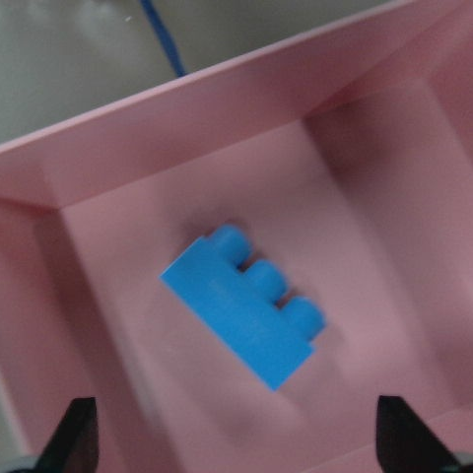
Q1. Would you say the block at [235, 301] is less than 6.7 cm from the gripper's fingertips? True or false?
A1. false

